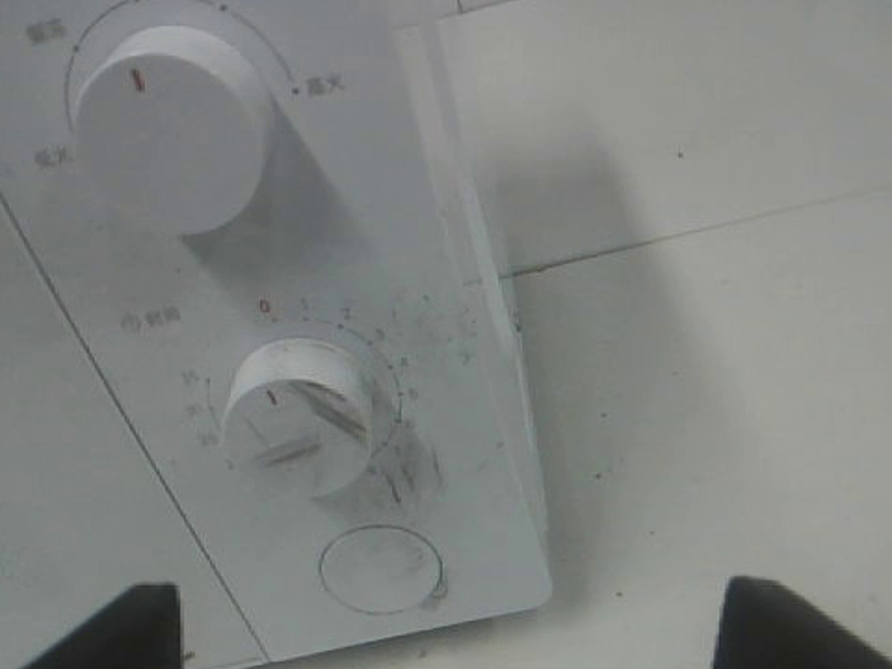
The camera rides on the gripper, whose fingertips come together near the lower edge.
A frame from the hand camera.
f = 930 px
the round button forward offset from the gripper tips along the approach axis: 13.6 centimeters
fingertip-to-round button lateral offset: 1.6 centimeters left
